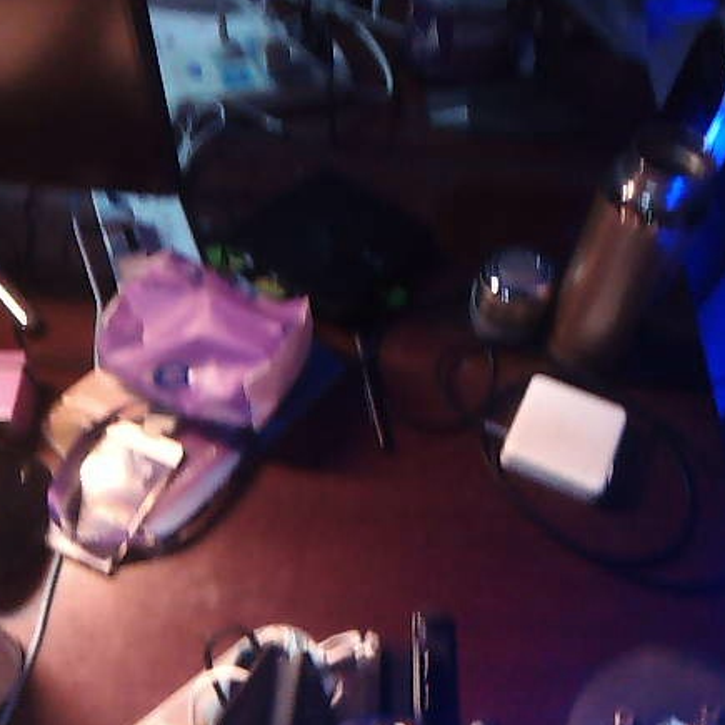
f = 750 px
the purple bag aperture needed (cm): 10.4
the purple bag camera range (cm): 54.5
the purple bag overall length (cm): 14.7
